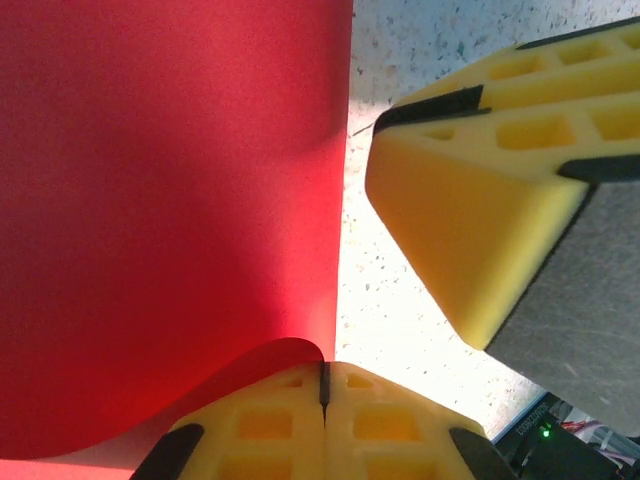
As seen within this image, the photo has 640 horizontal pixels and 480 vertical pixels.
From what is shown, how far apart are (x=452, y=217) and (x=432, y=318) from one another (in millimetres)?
125

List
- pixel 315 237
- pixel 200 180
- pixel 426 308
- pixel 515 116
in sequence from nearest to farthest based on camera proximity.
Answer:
pixel 515 116
pixel 200 180
pixel 315 237
pixel 426 308

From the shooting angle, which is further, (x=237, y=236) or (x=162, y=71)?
(x=237, y=236)

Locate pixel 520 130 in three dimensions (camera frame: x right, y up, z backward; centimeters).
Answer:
(3.2, 1.7, -6.2)

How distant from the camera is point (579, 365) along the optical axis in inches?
2.42

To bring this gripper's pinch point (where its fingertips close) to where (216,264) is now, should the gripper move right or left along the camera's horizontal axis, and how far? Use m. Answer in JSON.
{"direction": "left", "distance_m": 0.026}

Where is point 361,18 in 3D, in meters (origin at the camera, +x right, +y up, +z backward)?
(0.010, 0.055, -0.097)

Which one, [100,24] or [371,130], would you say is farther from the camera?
[371,130]

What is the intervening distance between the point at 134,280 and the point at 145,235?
10mm

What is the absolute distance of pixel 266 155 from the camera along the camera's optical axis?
0.092 meters

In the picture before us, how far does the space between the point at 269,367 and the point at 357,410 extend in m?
0.054

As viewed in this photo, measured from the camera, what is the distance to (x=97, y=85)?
67mm

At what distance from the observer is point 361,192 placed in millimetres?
119

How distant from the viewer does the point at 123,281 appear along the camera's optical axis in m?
0.082

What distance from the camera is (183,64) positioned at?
7.4cm

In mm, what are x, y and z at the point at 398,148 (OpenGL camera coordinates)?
(14, 16, -69)

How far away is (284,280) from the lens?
10.9cm

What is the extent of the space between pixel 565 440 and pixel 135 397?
14.90 inches

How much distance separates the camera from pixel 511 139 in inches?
2.45

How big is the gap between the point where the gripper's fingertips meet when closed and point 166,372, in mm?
39

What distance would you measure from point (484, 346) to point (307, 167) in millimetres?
60

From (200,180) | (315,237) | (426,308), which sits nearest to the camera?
(200,180)

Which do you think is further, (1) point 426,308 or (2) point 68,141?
(1) point 426,308

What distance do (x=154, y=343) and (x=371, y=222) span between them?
73 mm

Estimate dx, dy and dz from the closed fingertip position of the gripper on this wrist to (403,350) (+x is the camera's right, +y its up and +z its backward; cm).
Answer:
(3.6, -1.5, -7.9)

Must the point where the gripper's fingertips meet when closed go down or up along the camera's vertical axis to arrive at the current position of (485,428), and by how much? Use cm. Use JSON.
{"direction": "down", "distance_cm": 10.8}

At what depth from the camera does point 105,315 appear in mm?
82
